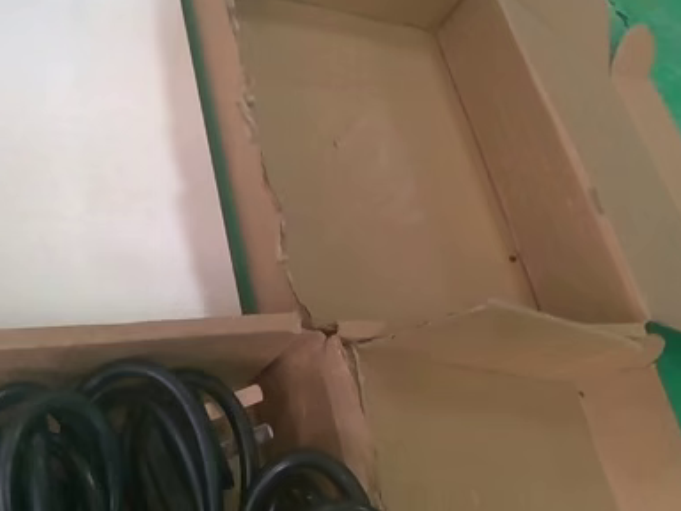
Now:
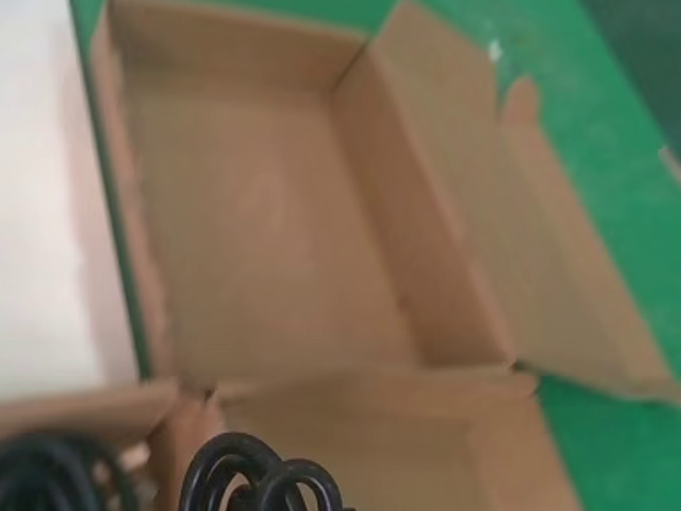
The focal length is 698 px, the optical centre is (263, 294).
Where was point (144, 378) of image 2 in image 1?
[247, 316]
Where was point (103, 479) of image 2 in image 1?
[214, 416]
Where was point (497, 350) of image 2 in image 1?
[632, 308]
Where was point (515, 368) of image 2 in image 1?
[647, 329]
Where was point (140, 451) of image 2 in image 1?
[255, 388]
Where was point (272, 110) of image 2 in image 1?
[376, 45]
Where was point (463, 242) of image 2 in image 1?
[591, 190]
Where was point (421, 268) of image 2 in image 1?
[537, 219]
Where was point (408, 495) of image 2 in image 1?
[527, 460]
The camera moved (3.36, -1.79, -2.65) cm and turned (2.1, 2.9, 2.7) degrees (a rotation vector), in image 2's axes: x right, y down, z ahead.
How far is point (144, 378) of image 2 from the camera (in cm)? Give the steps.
In image 1: (247, 316)
Lens distortion: small
Without the rotation = (247, 316) rotated by (-2.1, -2.9, -2.7) degrees = (213, 343)
Disparity in x = 213 - 144 = 69 px
Pixels from centre = 213 - 263 = -50 px
Depth = (focal length × move right - pixels from centre × move ahead) / disparity = (698 × 3.36 - (-50) × (-2.65)) / 69 = (2345.28 - 132.5) / 69 = 2212.78 / 69 = 32.1 cm
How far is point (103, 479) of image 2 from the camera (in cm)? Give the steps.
In image 1: (214, 416)
Lens distortion: small
Without the rotation = (214, 416) rotated by (-2.1, -2.9, -2.7) degrees = (184, 446)
Disparity in x = 184 - 103 = 81 px
Pixels from centre = 184 - 263 = -79 px
Depth = (focal length × move right - pixels from centre × move ahead) / disparity = (698 × 3.36 - (-79) × (-2.65)) / 81 = (2345.28 - 209.35) / 81 = 2135.93 / 81 = 26.4 cm
